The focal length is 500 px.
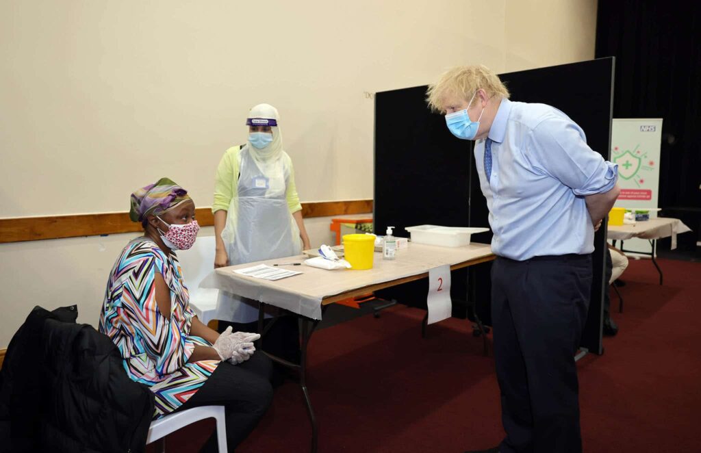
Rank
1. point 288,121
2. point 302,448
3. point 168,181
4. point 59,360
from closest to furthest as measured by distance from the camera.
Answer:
point 59,360 → point 168,181 → point 302,448 → point 288,121

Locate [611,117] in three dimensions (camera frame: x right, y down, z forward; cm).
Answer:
(147, -61, 281)

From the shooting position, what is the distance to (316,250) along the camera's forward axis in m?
2.68

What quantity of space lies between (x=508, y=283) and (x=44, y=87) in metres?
2.59

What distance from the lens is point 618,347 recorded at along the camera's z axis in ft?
11.0

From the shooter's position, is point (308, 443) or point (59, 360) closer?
point (59, 360)

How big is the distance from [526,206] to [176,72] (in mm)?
2513

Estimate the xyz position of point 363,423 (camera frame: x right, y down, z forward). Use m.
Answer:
(0.06, 0.92, 2.33)

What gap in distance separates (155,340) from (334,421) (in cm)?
119

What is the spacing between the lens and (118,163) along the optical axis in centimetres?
302

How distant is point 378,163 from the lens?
13.2 feet

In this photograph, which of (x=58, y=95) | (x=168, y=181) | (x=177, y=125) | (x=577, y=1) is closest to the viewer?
(x=168, y=181)

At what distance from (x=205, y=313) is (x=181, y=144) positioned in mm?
1297

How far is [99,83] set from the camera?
2900mm

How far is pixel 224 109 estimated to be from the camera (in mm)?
3516

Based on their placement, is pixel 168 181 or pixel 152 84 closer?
pixel 168 181

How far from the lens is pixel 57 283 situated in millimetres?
2834

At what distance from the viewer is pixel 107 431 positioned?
1.24 metres

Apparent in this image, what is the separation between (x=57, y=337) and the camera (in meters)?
1.30

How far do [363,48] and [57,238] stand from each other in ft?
9.71

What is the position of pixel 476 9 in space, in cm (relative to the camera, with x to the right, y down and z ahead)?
(148, -255, 587)

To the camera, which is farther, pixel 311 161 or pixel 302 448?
pixel 311 161

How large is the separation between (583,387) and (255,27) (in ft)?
10.4
